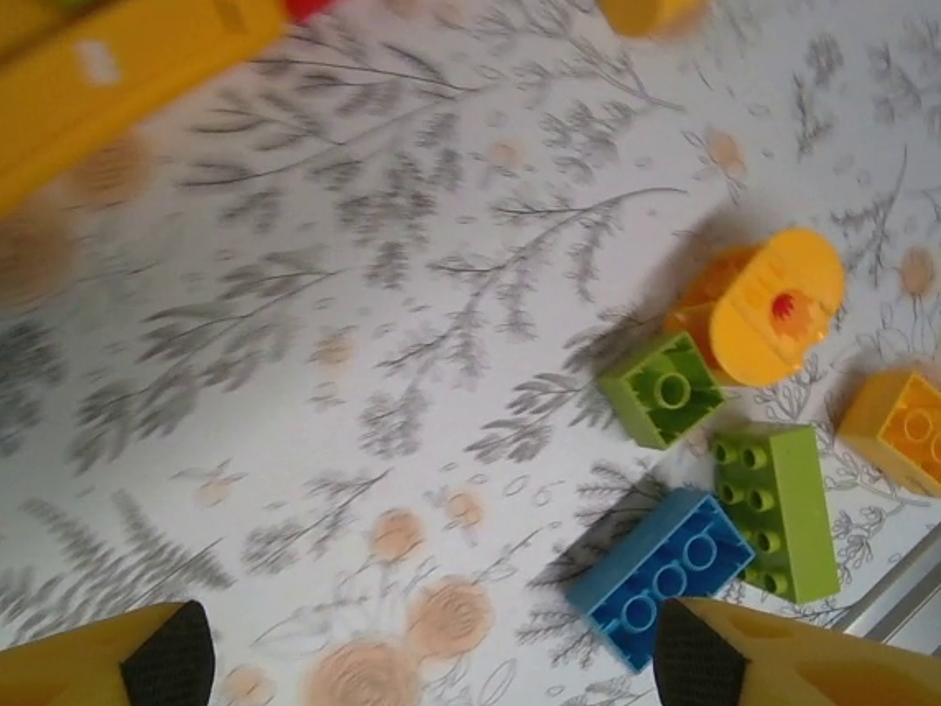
Tell me whether the long green brick at [777, 510] is left or right of the end effector. Tell me briefly.
Horizontally, the long green brick at [777, 510] is offset from the gripper to the right.

Tell me whether the blue brick at [662, 576] is left or right of the end effector. Tell me briefly.
Horizontally, the blue brick at [662, 576] is offset from the gripper to the right.

Tell me whether the small green brick at [662, 387] is left or right of the end effector. Tell me briefly.
Horizontally, the small green brick at [662, 387] is offset from the gripper to the right.

Robot self-check: advance 80 mm in gripper direction; still short of the blue brick at [662, 576]? Yes or no?
Yes.

